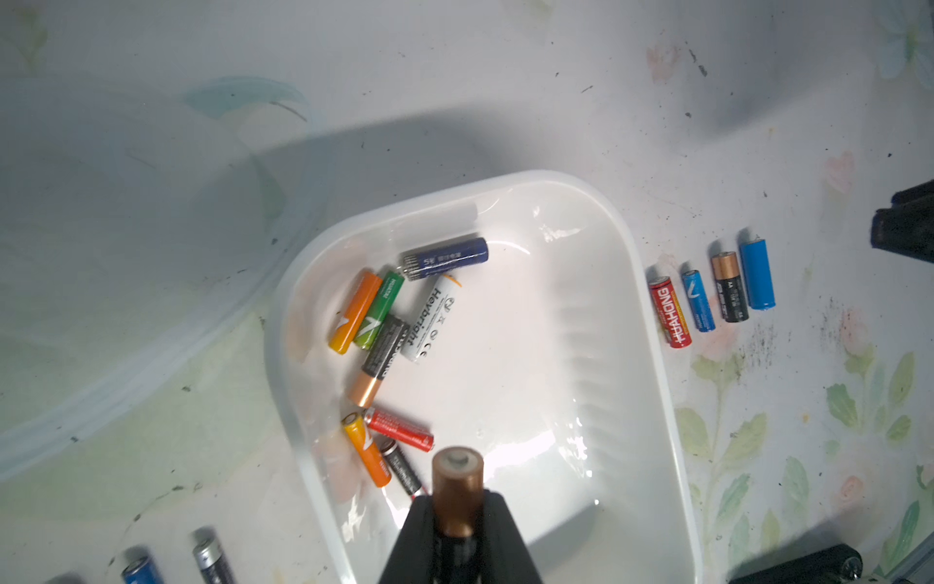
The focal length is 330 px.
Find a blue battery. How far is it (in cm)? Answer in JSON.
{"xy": [692, 281], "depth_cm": 22.4}
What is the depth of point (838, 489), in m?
0.294
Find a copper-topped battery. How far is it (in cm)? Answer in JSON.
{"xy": [458, 461], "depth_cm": 8.3}
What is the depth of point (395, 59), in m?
0.176
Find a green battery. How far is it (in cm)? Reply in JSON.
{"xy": [394, 281], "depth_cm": 17.5}
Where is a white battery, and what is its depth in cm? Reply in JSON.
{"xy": [433, 317], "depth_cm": 18.1}
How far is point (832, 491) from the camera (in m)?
0.292
